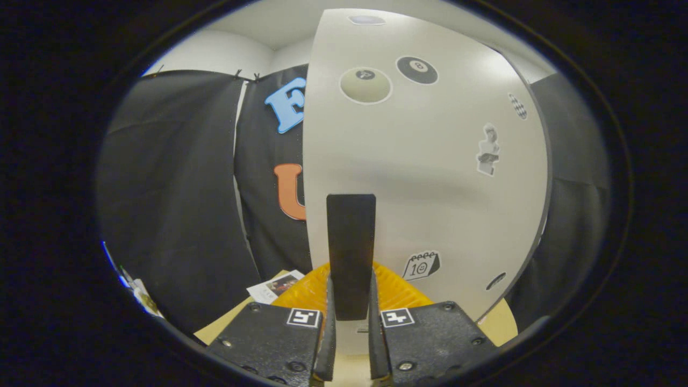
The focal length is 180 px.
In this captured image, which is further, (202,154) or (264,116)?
(264,116)

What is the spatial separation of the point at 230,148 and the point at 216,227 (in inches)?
21.20

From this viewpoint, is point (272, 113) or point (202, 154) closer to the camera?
point (202, 154)

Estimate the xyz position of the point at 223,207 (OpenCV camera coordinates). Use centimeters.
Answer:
(-71.4, 4.7, 81.7)

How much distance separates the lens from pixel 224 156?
32.04 inches

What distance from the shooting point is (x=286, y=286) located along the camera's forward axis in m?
0.571

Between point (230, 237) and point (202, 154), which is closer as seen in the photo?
point (202, 154)

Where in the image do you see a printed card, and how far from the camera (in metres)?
[274, 287], 0.556 metres

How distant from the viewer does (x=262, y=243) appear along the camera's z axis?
932mm

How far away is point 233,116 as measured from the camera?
2.686 feet

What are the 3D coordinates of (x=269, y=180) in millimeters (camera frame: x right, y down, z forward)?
(-434, -121, 875)

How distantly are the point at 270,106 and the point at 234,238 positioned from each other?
93.4 centimetres

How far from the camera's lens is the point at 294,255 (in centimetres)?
88.1

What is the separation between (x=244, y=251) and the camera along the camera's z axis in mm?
912

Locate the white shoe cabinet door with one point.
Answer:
(429, 177)

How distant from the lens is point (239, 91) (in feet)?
2.675

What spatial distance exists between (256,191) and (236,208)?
181 millimetres

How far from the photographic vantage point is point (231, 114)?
0.809 metres

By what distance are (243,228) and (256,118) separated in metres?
0.790
